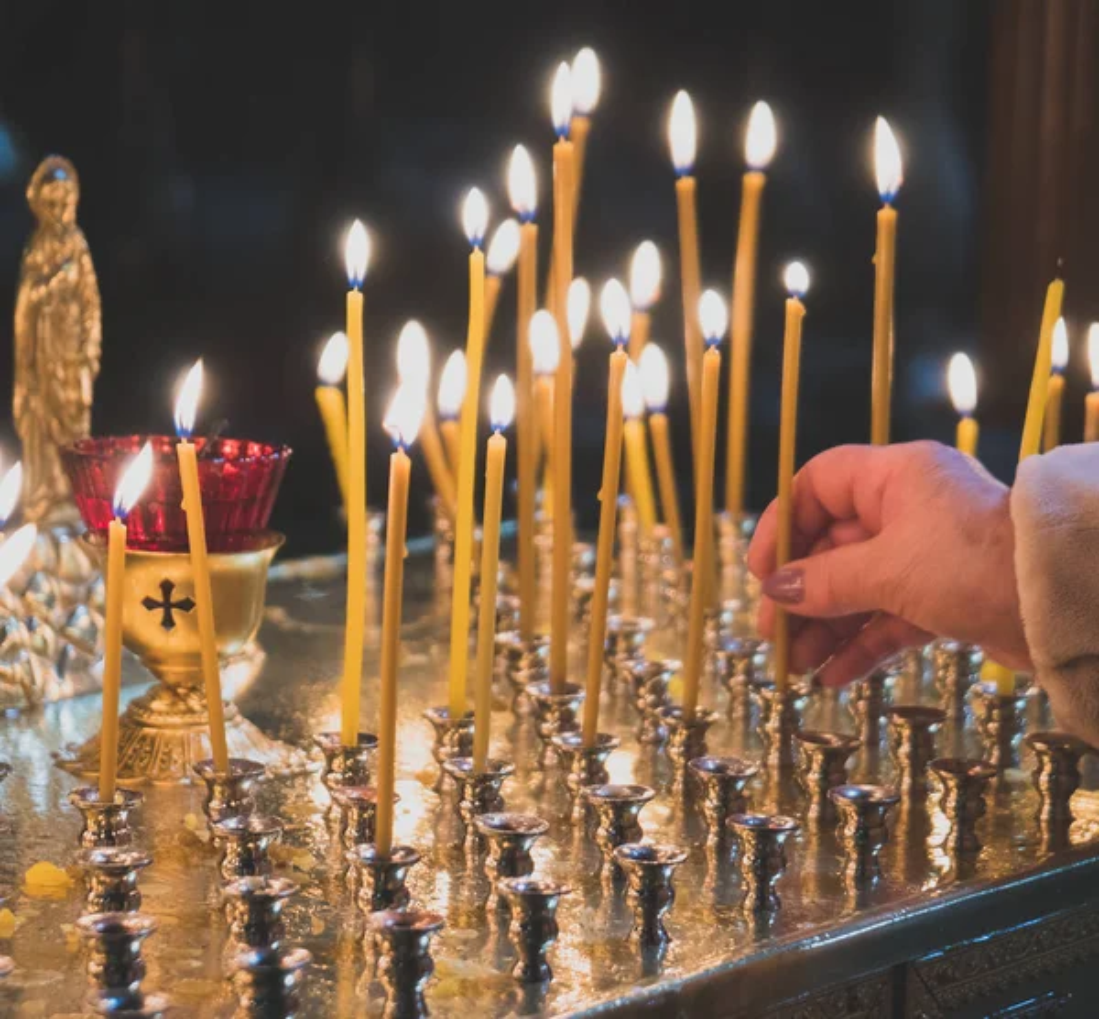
What's the as-the-crow-flies distance from the lit candle located at (561, 383) to the golden statue figurine located at (55, 339) (metres)? No need to be exact. 0.3 metres
Need to know how long the lit candle located at (561, 383) is before moving on. [metres] No need to be exact. 0.3 metres
Could you figure out which of the golden statue figurine and the metal candle socket located at (533, 924) is farther away? the golden statue figurine
I'm wondering whether the golden statue figurine is less wide than 0.07 metres. True or false? true
How long is the golden statue figurine, measured along its longest visible side (metres)? No need to be exact. 0.2 metres
